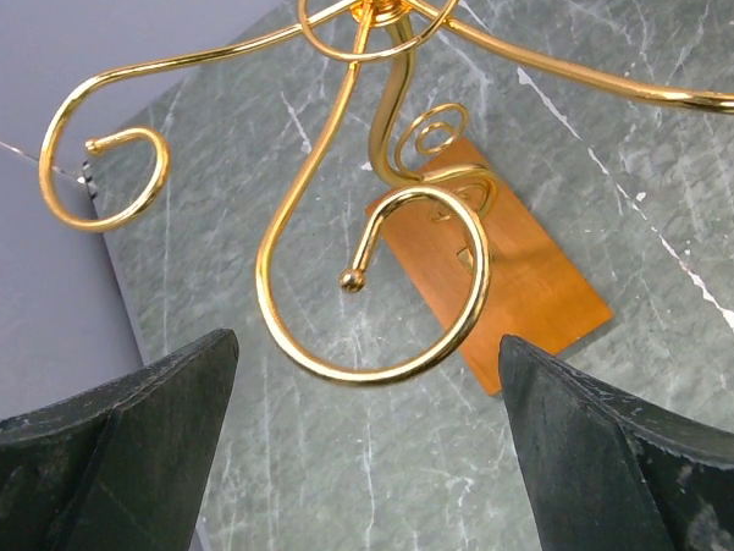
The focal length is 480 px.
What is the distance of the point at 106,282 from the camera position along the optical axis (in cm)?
60.7

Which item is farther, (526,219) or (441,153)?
(441,153)

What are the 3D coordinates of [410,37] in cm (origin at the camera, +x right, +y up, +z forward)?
(1.5, 8.2, 16.5)

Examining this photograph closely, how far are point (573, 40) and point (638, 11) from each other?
0.201 ft

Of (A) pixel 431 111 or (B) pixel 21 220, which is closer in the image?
(A) pixel 431 111

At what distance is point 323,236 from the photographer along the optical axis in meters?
0.502

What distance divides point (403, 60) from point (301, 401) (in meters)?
0.361

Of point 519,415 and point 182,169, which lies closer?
point 519,415

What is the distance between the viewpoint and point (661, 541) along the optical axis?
64 mm

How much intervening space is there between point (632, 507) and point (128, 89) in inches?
27.29

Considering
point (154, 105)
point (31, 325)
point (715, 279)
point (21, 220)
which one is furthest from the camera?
point (154, 105)

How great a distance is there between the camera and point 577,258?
41.5cm

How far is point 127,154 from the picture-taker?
626 millimetres

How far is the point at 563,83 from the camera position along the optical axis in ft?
1.495

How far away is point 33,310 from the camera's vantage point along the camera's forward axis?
1.587 ft

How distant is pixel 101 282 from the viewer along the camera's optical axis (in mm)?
600

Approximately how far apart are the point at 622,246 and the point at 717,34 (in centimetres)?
21.0

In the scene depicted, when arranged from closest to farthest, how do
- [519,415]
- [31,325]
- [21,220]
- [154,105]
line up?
[519,415]
[31,325]
[21,220]
[154,105]

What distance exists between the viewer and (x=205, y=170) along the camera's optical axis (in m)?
0.576

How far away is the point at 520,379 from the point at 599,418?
0.043 meters

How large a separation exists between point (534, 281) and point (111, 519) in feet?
1.226

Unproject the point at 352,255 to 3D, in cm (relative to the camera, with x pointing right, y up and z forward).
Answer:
(-1.5, 2.0, 48.5)

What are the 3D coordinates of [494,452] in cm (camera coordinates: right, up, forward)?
(10.7, -15.0, 39.9)
